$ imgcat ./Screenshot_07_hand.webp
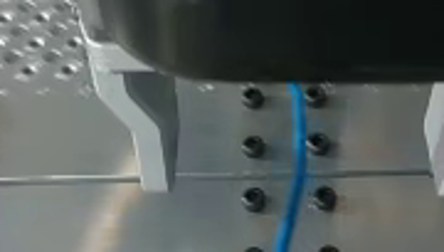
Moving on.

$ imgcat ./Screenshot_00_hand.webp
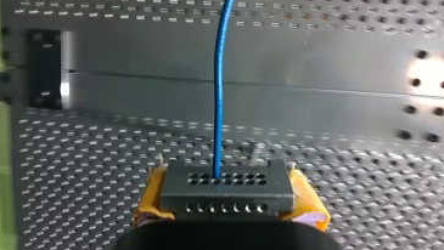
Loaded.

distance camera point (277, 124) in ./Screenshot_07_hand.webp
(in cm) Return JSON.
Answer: {"value_cm": 35.2}
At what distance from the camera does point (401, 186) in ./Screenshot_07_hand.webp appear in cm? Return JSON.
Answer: {"value_cm": 32.5}
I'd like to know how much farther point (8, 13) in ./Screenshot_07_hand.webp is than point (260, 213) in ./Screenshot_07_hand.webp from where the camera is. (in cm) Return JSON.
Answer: {"value_cm": 9.4}
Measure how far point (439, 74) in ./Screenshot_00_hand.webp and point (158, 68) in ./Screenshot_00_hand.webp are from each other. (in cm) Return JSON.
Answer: {"value_cm": 31.7}
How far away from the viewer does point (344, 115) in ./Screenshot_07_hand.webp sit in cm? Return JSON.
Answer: {"value_cm": 35.4}
